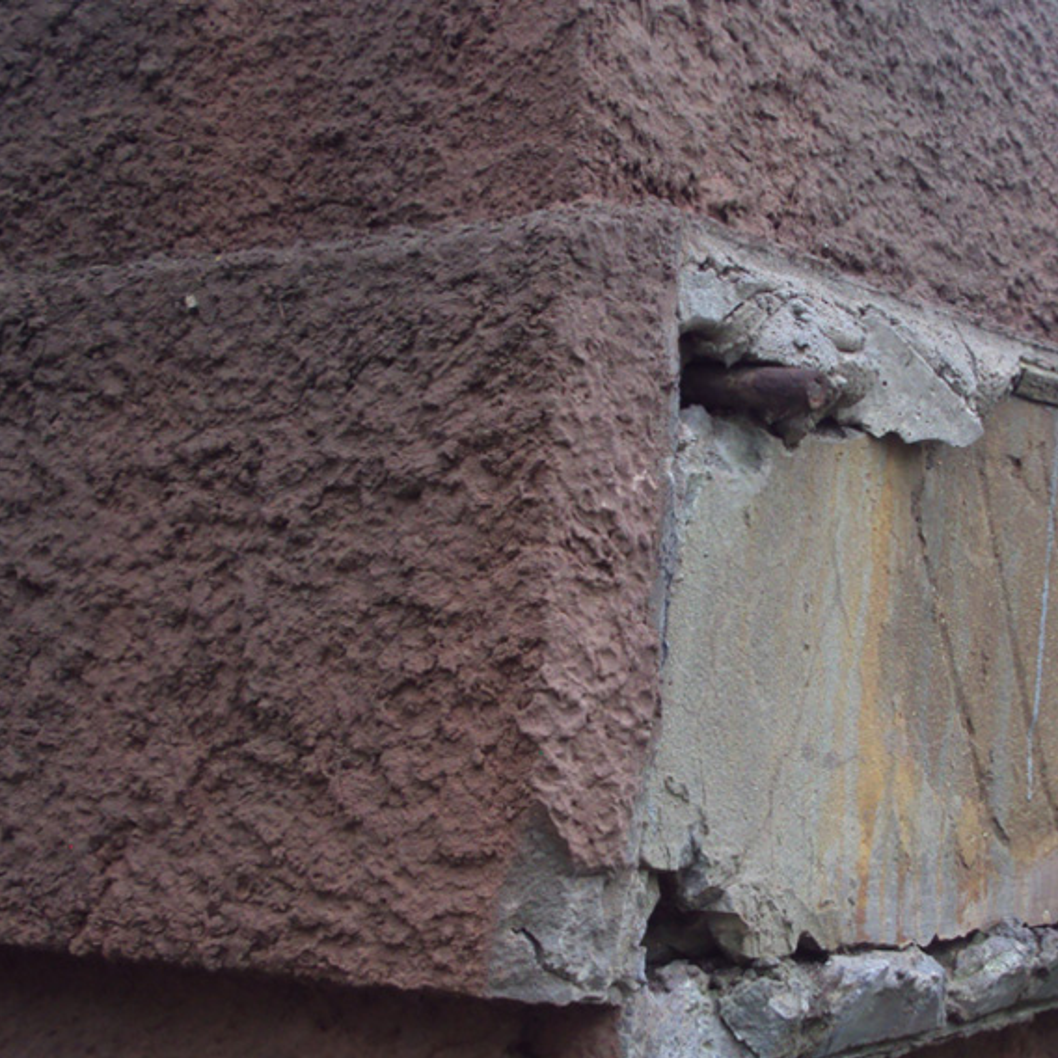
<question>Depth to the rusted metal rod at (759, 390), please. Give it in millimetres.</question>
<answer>1030</answer>
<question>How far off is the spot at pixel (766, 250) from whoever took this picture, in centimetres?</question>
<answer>106.2</answer>
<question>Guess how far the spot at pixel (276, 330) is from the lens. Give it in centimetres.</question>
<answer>100.1</answer>
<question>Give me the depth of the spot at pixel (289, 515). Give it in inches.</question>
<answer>38.7</answer>
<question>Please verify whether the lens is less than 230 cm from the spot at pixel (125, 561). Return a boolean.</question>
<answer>true</answer>
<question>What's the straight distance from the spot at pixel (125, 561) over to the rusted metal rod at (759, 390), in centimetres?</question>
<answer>33.4</answer>
